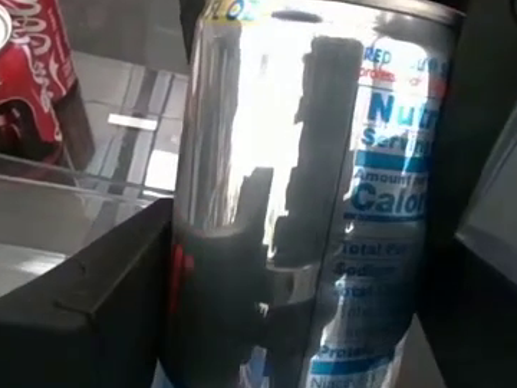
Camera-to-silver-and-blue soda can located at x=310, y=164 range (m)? 0.069
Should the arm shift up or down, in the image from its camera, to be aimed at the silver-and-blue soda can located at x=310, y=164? up
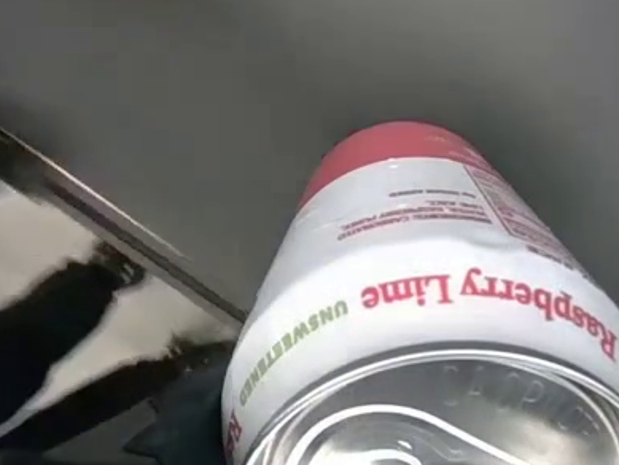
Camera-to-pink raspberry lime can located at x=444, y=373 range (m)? 0.063
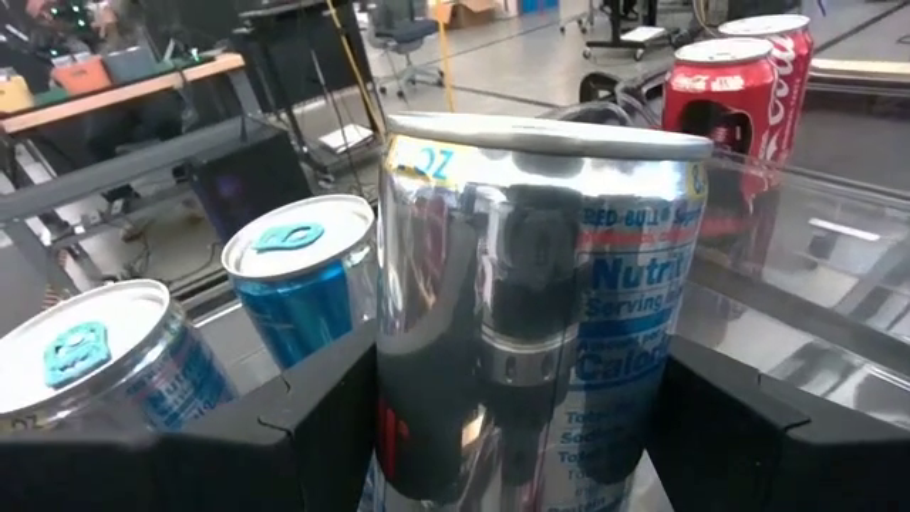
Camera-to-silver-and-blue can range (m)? 0.067
